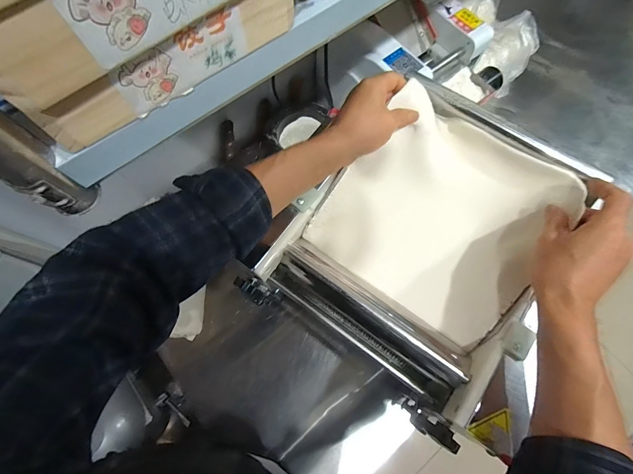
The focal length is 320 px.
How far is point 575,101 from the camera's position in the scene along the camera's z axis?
106.9 centimetres

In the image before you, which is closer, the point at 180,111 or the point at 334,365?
the point at 180,111

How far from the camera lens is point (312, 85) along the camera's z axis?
854 mm

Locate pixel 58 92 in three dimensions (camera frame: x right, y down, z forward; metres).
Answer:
(-0.146, -0.082, 0.180)

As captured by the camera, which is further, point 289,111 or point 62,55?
point 289,111

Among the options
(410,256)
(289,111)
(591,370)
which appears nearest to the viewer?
(591,370)

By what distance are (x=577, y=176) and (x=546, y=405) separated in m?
0.284

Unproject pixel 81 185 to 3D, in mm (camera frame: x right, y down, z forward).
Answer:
(-185, -41, 251)

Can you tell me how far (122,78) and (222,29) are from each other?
0.249 feet

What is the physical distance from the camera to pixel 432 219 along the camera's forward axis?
1.578 feet

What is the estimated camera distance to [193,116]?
0.272m

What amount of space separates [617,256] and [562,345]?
10.8cm

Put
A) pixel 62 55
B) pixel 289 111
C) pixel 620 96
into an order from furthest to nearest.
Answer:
pixel 620 96 > pixel 289 111 > pixel 62 55

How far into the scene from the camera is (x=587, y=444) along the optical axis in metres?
0.271

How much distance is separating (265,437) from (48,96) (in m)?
0.699

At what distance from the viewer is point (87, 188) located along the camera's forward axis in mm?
261

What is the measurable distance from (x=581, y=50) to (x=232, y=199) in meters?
1.688

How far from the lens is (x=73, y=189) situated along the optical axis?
24.9 centimetres

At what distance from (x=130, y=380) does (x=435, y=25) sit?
3.591ft

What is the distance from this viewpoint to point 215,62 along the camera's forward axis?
9.55 inches

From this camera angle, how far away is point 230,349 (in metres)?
0.737

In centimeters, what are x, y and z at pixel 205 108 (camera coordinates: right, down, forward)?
(-9.5, -11.0, 27.3)

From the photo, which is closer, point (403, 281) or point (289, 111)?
point (403, 281)
